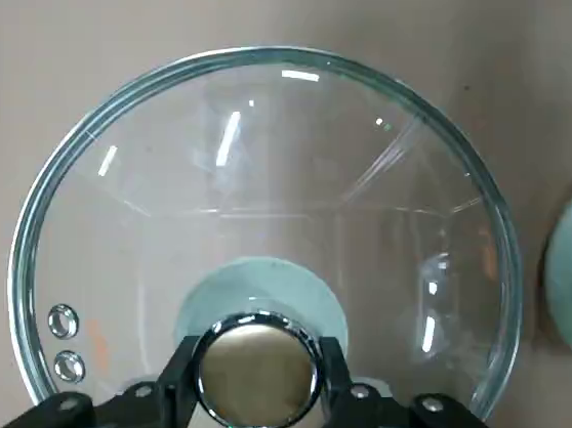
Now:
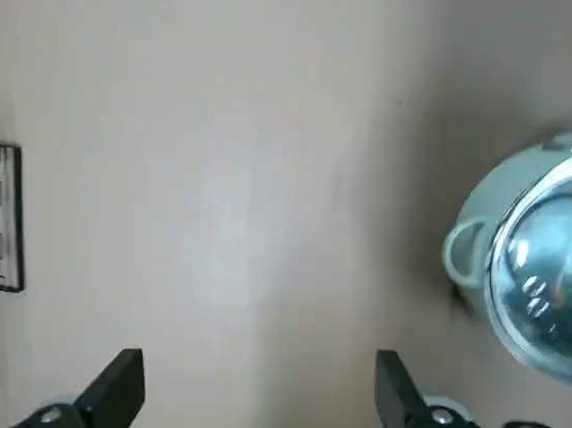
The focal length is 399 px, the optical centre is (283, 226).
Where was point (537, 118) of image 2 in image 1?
out of view
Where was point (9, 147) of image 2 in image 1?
out of view
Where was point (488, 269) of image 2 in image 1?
out of view
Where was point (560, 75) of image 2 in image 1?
out of view
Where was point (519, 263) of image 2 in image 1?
out of view
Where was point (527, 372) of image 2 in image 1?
out of view
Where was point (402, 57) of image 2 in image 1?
[470, 26]
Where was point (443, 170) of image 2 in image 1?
[525, 176]
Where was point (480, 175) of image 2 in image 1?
[571, 179]
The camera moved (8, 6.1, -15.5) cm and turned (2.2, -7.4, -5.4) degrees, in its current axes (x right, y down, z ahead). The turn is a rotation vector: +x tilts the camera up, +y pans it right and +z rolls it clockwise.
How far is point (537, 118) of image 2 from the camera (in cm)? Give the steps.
In image 1: out of view, so can't triangulate
Depth by eye ≈ 47.5 cm
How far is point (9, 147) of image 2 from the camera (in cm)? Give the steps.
In image 1: out of view, so can't triangulate
Depth by eye ≈ 58.9 cm
